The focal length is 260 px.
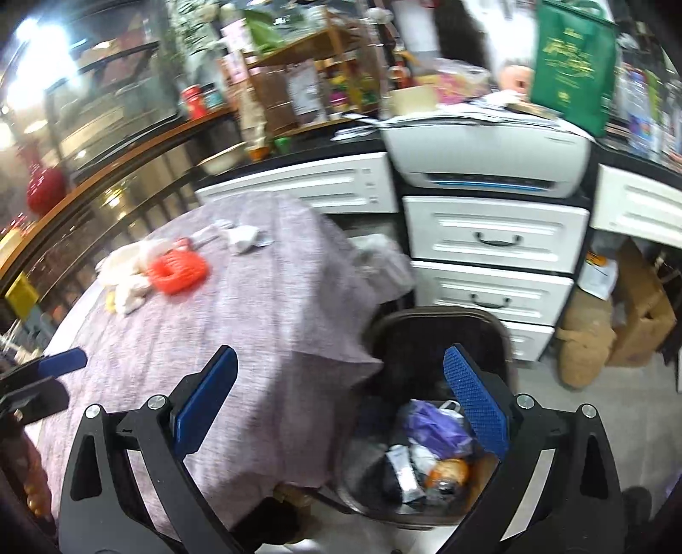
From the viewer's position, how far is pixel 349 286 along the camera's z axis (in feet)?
0.992

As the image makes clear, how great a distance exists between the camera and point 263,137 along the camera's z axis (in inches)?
26.46

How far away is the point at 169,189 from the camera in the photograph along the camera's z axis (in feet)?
4.237

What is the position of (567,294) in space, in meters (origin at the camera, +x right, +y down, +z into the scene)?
(0.568, 0.048, 0.480)

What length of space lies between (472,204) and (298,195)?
0.447m

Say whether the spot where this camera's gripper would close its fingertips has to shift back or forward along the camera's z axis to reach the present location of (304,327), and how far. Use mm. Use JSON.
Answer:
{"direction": "forward", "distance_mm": 73}

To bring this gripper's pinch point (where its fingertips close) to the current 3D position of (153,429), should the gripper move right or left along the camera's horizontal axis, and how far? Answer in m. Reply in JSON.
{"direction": "left", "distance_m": 0.056}

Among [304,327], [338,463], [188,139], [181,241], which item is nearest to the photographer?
[304,327]

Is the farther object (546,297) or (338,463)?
(546,297)

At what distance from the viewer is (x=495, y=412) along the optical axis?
64mm

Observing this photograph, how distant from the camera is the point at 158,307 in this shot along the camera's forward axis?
0.922 feet

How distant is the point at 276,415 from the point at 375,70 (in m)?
0.916

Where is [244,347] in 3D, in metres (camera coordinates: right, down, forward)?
(-0.078, 0.057, 0.193)

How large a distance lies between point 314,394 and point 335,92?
86.7 cm

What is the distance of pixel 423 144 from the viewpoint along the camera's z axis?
43.6 cm

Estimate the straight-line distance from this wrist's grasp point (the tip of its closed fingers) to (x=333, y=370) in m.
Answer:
0.118

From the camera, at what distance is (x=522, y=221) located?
46.0 cm

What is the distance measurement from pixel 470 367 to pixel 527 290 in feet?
2.012

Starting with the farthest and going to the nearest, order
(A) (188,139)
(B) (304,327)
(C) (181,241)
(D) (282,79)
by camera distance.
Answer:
(A) (188,139) → (D) (282,79) → (C) (181,241) → (B) (304,327)

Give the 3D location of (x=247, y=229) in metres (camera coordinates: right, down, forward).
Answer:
(-0.119, -0.057, 0.310)

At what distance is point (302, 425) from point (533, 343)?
751 millimetres

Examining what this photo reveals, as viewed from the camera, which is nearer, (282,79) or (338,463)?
(338,463)

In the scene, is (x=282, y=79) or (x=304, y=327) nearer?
(x=304, y=327)

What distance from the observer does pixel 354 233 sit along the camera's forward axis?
0.740 metres

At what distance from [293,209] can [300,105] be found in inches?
22.60

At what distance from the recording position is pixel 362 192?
1.964ft

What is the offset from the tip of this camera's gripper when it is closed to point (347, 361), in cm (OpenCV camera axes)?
(0.4, 4.5, 11.4)
